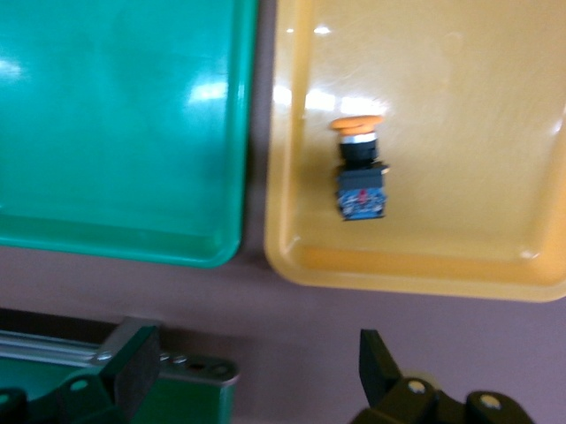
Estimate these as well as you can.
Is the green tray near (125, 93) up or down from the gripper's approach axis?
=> up
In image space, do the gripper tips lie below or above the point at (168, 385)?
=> above
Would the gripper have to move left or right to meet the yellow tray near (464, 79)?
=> right
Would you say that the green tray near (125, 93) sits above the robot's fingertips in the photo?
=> yes
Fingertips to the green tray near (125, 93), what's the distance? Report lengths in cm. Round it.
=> roughly 23 centimetres
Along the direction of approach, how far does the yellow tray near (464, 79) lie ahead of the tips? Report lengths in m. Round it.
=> roughly 0.12 metres
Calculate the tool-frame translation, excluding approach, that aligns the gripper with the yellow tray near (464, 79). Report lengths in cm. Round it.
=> 15 centimetres to the right; 15 centimetres up
